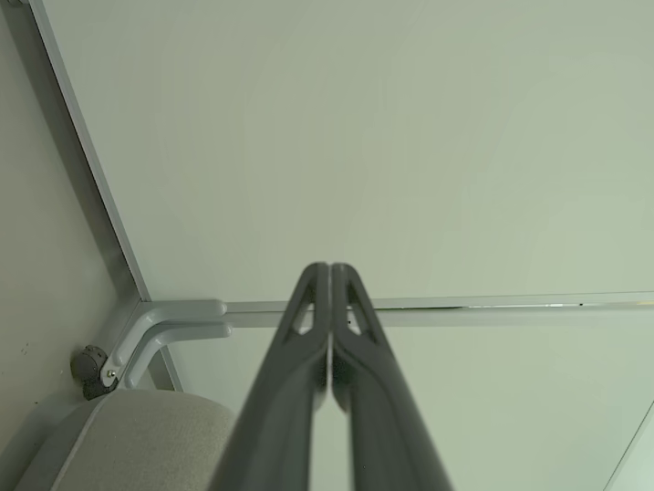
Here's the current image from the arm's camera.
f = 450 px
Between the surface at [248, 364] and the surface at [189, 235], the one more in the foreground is the surface at [189, 235].
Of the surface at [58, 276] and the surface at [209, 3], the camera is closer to the surface at [209, 3].
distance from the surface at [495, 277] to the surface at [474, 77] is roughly 384 mm
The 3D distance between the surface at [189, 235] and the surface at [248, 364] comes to 363 mm.
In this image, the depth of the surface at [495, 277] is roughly 858 mm.
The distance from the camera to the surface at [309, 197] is 780 mm.
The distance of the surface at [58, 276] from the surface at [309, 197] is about 457 mm.
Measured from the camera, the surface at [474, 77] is 650 mm away.
